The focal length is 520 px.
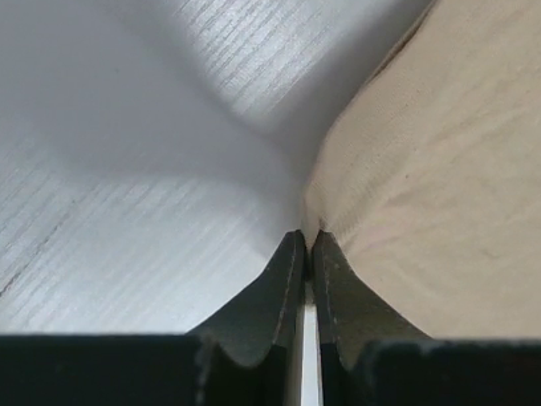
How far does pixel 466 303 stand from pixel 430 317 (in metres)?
0.015

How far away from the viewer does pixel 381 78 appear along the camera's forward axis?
0.145 metres

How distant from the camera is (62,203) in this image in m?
0.138

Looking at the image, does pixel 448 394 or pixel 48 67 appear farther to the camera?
pixel 48 67

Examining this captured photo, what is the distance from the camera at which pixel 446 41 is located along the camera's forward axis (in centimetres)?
14.4

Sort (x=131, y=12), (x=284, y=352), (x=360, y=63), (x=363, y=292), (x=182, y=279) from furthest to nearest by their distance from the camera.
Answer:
(x=182, y=279) → (x=360, y=63) → (x=131, y=12) → (x=363, y=292) → (x=284, y=352)

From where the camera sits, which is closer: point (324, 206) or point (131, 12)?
point (131, 12)

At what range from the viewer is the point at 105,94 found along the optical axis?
0.126m

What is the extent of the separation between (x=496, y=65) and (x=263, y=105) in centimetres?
7.3

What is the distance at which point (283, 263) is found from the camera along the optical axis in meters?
0.114

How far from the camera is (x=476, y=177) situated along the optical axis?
16.7 centimetres

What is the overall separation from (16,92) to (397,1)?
0.097 m

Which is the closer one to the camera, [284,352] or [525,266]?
[284,352]

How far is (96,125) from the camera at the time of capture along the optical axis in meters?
0.129

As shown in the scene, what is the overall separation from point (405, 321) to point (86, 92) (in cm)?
8.9

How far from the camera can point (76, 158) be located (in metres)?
0.132

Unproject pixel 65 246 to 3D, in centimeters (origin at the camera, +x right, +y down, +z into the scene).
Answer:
(-5.6, 1.2, 14.6)

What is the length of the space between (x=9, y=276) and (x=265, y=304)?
8.9 cm

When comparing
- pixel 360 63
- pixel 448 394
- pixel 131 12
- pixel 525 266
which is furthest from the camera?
pixel 525 266

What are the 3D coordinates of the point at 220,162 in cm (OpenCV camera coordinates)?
(-1.4, -1.1, 14.7)

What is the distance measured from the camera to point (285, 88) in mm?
140

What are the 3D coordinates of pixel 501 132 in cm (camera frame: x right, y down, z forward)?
(7.5, -2.3, 16.2)

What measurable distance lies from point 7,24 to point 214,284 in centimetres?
9.7
